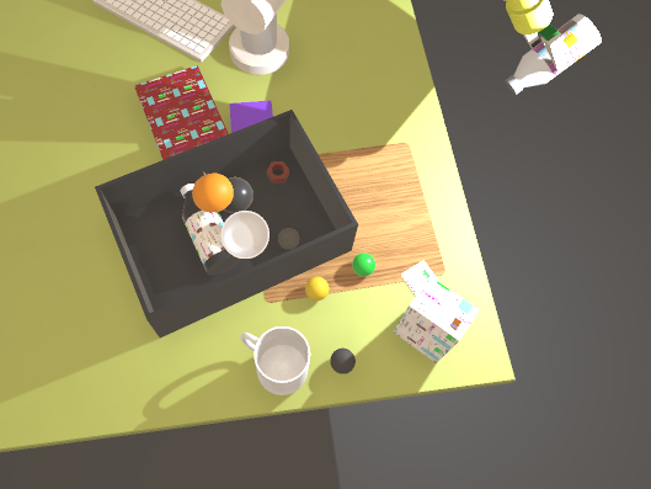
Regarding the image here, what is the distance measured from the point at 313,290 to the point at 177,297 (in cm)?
24.4

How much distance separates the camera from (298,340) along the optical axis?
1039 mm

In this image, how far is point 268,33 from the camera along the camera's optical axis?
49.28 inches

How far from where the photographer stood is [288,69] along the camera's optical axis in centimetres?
133.5

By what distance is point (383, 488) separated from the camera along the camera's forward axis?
5.459 feet

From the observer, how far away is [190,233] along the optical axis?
3.699ft

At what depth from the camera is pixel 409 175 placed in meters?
1.251

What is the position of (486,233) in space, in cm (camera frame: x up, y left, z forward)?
(3.5, -49.6, 195.9)

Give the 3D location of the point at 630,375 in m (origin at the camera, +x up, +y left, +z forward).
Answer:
(-0.363, -0.853, 1.819)

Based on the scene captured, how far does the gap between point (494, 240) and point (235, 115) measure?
100.7 cm

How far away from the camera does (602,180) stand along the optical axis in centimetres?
205.7

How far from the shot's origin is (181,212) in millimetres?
1187

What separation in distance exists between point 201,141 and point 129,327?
385mm

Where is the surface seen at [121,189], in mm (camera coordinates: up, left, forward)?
(98, 364, 1099)

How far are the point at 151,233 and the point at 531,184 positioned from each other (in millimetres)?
1325

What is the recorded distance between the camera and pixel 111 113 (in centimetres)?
126.5
